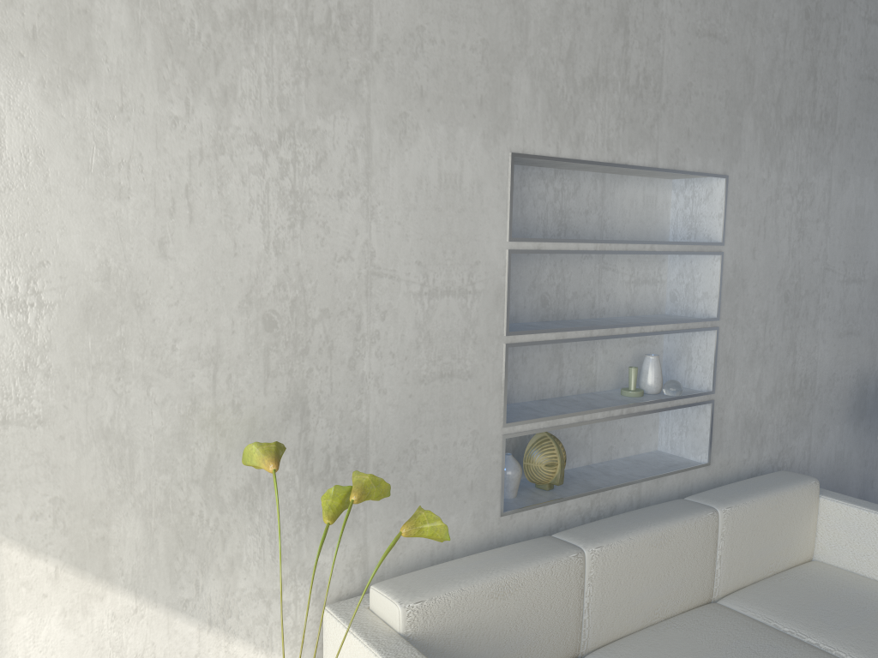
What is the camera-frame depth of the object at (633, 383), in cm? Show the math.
Edges: (632, 366), (632, 397)
Actual size across the line of sight ≈ 10.4 cm
Size in pixels = 397 − 366 = 31 px
Focal length ≈ 760 px
Distance from the camera = focal length × actual size ÷ size in pixels = 760 × 10.4 ÷ 31 = 255.0 cm
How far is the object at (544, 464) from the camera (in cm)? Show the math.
Edges: (544, 432), (544, 490)
Actual size across the line of sight ≈ 17.7 cm
Size in pixels = 490 − 432 = 58 px
Distance from the camera = focal length × actual size ÷ size in pixels = 760 × 17.7 ÷ 58 = 231.9 cm
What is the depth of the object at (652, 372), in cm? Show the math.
Edges: (651, 354), (650, 394)
Actual size across the line of sight ≈ 13.6 cm
Size in pixels = √((651 − 650)² + (394 − 354)²) = 40 px
Distance from the camera = focal length × actual size ÷ size in pixels = 760 × 13.6 ÷ 40 = 258.4 cm
